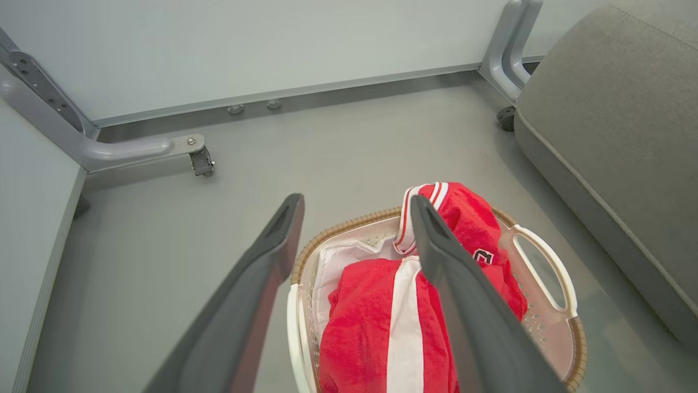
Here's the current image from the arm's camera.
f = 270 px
**How far does the spot at pixel column 629, row 178 lie from the point of view of this shot?**
about 0.364 m

**How far does the spot at pixel column 554, row 283 lie from the point of view of this shot?**
about 0.457 m

**How far does the spot at pixel column 542, row 79 lie from the point of view of this shot?**
about 0.470 m

